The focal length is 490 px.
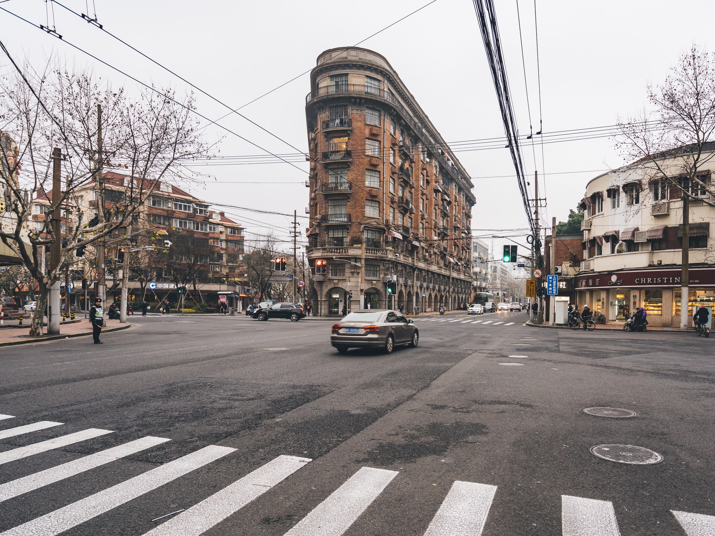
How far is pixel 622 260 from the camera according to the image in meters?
36.0

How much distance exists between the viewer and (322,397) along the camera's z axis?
8.04 metres

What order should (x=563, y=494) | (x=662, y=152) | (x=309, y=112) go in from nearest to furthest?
(x=563, y=494)
(x=662, y=152)
(x=309, y=112)

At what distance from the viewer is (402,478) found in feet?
14.7

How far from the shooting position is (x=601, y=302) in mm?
38735

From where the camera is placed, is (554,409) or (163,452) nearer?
(163,452)

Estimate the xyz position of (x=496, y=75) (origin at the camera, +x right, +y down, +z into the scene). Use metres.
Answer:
(3.09, -4.28, 10.79)

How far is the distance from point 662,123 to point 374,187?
1173 inches

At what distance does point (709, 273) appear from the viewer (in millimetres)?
31443

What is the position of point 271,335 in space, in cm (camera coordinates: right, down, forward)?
(-398, 312, 2258)

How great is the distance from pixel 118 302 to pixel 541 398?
6328 centimetres

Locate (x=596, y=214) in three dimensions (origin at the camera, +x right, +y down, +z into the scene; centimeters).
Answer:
(1959, -435, 3961)

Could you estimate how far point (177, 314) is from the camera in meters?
57.6

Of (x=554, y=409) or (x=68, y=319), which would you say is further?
(x=68, y=319)

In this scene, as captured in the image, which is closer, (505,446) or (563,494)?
(563,494)

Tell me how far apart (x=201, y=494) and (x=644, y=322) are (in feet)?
103

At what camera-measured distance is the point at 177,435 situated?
19.0ft

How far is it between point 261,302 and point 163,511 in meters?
53.7

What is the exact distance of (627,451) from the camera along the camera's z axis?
5.21m

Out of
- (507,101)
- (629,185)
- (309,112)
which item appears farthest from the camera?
(309,112)

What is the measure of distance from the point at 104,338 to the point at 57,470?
19.0m

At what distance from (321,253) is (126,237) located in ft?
91.5

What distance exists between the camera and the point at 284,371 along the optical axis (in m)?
10.8
